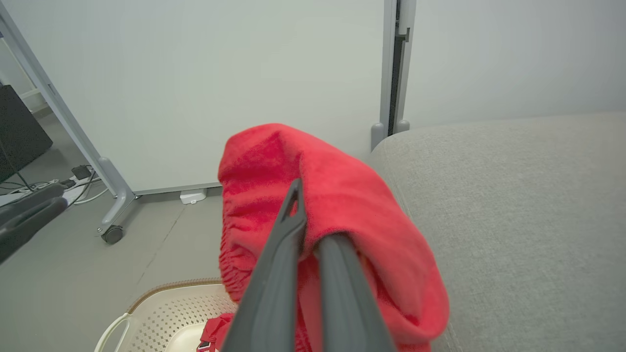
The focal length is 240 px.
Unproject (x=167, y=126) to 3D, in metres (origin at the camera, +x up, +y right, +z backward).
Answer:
(0.150, -0.451, -0.745)

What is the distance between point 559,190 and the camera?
0.903 feet

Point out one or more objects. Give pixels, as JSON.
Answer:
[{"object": "cloth", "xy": [342, 195]}]

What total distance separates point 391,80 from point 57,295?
3.816 feet

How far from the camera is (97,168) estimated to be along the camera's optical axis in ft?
2.728

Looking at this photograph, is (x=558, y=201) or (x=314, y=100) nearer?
(x=558, y=201)

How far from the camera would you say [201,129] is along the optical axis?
75.4 centimetres

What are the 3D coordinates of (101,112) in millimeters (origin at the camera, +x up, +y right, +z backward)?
(191, -644, -711)

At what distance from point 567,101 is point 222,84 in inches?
41.41

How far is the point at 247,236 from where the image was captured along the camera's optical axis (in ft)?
0.355

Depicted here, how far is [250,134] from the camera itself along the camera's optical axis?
0.117m

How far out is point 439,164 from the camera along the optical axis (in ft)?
1.199

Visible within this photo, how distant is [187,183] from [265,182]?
0.887 m

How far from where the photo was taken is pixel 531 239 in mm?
238

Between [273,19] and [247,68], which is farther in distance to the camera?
[247,68]

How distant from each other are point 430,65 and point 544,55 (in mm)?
317

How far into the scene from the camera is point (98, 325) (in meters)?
0.578

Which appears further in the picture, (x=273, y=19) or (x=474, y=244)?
(x=273, y=19)
